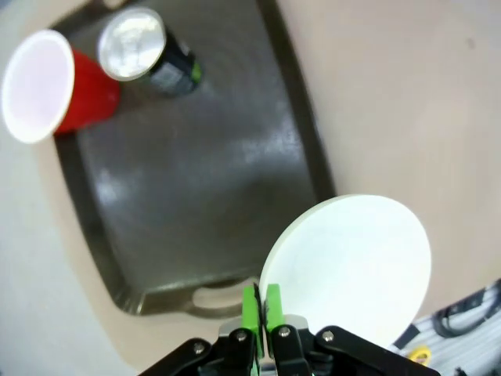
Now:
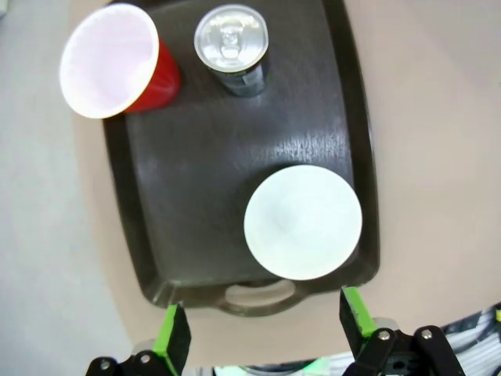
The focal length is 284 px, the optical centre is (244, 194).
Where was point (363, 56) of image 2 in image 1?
[304, 34]
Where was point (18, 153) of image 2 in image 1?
out of view
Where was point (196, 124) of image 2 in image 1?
[137, 131]
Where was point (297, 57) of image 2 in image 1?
[230, 47]
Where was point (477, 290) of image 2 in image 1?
[475, 266]
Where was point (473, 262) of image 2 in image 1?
[465, 236]
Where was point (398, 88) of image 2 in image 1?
[347, 60]
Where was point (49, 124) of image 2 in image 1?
[15, 152]
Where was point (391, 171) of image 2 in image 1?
[352, 150]
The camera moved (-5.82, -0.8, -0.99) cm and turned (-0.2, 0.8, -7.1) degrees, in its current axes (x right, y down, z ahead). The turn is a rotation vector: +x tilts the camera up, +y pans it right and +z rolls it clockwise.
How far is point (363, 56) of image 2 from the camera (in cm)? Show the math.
In image 1: (304, 34)
Lens distortion: too large to triangulate
Depth ≈ 29.8 cm
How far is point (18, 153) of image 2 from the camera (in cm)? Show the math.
In image 1: out of view, so can't triangulate
Depth ≈ 32.5 cm
